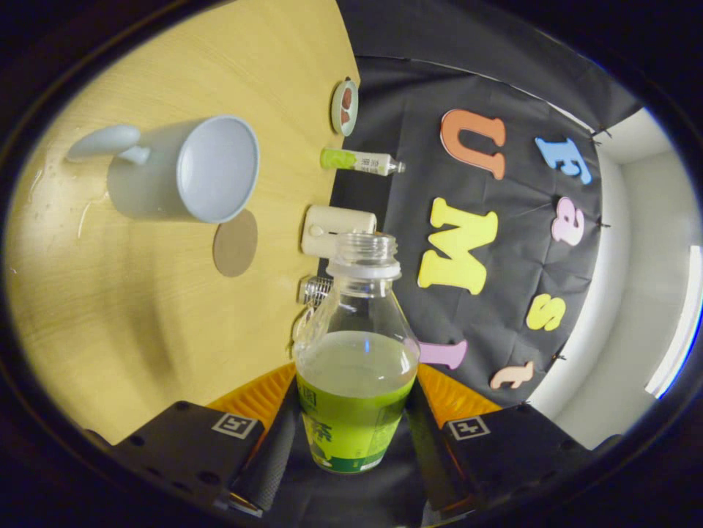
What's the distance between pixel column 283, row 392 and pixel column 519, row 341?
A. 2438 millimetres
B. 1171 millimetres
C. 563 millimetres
B

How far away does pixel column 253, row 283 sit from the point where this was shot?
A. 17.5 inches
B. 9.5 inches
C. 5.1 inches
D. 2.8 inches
A

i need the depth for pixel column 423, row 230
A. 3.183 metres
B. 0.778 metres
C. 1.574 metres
B

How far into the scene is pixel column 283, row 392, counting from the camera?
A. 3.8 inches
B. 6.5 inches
A

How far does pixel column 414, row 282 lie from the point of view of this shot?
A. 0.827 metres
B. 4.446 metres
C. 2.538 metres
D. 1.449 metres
A

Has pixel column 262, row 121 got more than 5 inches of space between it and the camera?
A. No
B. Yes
B

